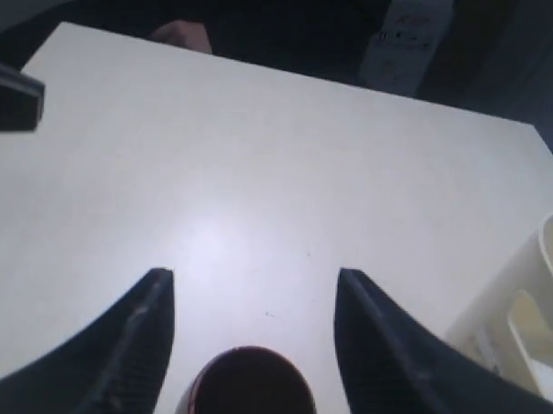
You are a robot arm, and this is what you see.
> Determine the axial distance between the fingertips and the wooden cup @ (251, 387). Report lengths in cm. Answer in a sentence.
Moving straight along its axis, the tool tip reaches the level of the wooden cup @ (251, 387) after 10.8 centimeters.
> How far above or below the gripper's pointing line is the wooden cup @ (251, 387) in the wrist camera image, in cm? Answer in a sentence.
In the tool frame, the up-or-down offset from the tool line to the wooden cup @ (251, 387) is 13.8 centimeters down.
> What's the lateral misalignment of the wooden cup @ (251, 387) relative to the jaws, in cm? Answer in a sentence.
The left/right gap between the gripper fingers and the wooden cup @ (251, 387) measures 0.3 centimeters to the left.
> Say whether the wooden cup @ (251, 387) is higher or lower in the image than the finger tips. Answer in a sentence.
The wooden cup @ (251, 387) is lower in the image.
